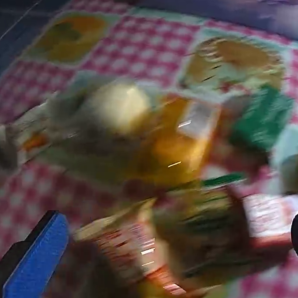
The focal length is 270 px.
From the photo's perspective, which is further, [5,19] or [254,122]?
[5,19]

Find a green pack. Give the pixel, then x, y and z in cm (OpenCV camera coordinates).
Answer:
(262, 116), at (10.2, -2.9, 23.1)

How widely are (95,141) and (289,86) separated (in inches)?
8.54

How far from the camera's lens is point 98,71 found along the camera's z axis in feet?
1.059

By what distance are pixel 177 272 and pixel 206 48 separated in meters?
0.257

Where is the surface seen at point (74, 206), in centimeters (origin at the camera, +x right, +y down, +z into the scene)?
(-7.1, 5.4, 24.6)

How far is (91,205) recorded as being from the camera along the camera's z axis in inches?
9.61

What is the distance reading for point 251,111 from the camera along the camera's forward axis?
0.771 ft

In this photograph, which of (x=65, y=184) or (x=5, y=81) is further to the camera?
(x=5, y=81)

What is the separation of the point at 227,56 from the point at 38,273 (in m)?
0.302

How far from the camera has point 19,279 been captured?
2.79 inches

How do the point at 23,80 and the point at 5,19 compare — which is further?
the point at 5,19

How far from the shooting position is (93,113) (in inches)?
9.60

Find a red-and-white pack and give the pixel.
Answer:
[268,217]

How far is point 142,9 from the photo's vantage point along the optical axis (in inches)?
14.87

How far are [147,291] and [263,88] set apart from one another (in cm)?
20.8

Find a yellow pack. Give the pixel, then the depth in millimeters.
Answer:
[179, 142], 205 millimeters

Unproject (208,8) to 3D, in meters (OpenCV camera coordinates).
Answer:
(0.079, -0.193, 0.332)

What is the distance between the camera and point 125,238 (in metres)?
0.185

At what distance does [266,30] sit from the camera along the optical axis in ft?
1.038
